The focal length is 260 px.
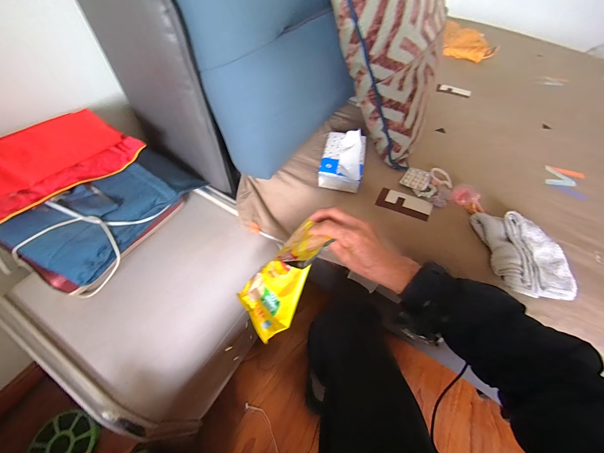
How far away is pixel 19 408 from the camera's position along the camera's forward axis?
724 millimetres

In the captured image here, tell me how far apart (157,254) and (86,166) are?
0.21 metres

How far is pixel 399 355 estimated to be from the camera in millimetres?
897

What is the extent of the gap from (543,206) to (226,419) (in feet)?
3.24

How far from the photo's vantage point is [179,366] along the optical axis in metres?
0.48

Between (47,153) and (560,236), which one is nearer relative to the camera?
(47,153)

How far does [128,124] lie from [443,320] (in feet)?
2.57

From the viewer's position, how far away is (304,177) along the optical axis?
621 millimetres

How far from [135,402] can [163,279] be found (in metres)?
0.21

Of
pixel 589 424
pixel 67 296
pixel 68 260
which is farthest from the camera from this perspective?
pixel 67 296

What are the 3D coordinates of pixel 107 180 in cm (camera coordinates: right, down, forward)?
(-37.9, -8.9, 51.7)

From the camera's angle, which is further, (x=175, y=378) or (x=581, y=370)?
(x=175, y=378)

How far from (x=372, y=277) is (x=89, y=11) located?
68.0 centimetres

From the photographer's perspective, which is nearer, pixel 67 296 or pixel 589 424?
pixel 589 424

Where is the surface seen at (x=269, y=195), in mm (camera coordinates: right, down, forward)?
(-78, -75, 639)

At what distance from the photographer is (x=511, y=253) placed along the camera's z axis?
0.50 m

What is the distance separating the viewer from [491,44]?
1.04m

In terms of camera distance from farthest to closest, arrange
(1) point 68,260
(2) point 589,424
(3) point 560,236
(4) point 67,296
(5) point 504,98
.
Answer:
1. (5) point 504,98
2. (3) point 560,236
3. (4) point 67,296
4. (1) point 68,260
5. (2) point 589,424

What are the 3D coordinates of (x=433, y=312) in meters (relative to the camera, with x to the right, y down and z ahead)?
(0.187, 0.122, 0.376)

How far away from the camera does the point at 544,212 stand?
612 millimetres

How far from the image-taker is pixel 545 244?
0.51 m

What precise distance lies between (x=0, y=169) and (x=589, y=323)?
1.02 m

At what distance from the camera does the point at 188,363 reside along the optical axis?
19.34 inches
